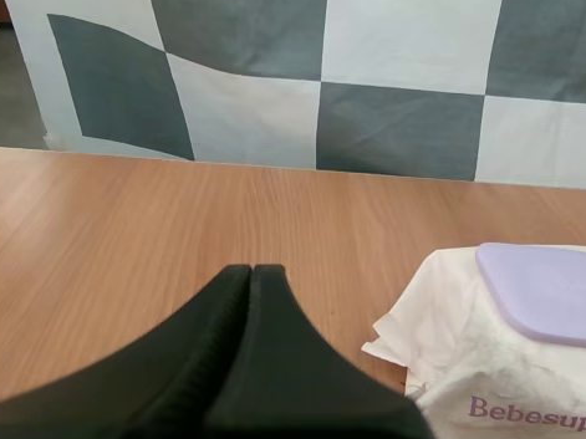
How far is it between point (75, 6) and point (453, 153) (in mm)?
375

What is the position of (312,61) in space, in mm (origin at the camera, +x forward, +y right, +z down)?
(431, 18, -143)

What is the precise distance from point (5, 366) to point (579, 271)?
0.985 feet

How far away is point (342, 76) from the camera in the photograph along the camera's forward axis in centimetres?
43.5

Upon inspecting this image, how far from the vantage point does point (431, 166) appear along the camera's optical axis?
46.0cm

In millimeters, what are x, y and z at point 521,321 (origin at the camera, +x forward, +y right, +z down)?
(206, 98, 44)

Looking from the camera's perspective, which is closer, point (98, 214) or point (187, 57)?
point (98, 214)

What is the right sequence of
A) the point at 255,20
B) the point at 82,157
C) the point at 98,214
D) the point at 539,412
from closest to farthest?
the point at 539,412 → the point at 98,214 → the point at 255,20 → the point at 82,157

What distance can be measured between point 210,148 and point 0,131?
5.835 ft

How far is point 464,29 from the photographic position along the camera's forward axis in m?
0.42

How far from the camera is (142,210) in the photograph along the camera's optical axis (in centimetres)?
38.4

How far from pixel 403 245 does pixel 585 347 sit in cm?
17.6

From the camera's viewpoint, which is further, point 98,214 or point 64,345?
point 98,214

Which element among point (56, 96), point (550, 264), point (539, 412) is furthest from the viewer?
point (56, 96)

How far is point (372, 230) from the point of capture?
384 millimetres

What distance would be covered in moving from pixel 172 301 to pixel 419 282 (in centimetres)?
15.2

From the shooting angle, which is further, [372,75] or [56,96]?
[56,96]

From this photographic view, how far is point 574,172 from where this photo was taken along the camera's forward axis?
1.517ft

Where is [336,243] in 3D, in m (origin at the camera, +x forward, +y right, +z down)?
(0.369, 0.033, 0.018)

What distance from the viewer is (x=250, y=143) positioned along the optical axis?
0.47m

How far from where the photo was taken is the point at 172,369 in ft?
0.24

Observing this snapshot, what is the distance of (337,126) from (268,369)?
398mm

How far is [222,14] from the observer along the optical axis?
416mm
